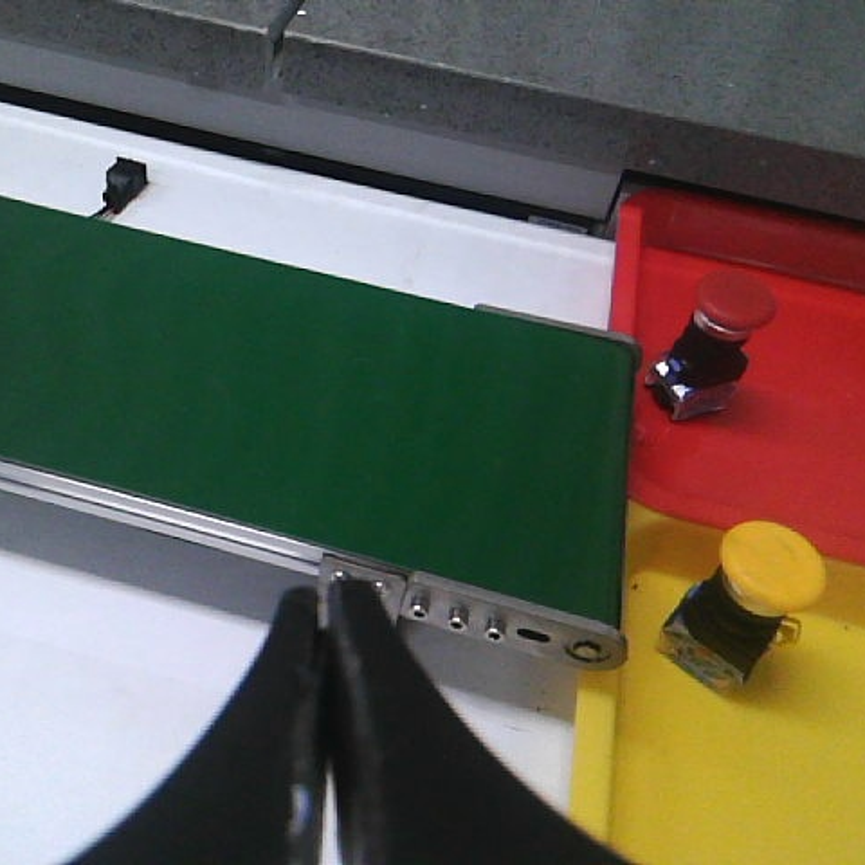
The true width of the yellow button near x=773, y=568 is 3.7cm.
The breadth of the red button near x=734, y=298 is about 3.6cm.
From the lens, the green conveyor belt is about 37.6cm away.
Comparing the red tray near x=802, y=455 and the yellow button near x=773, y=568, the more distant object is the red tray.
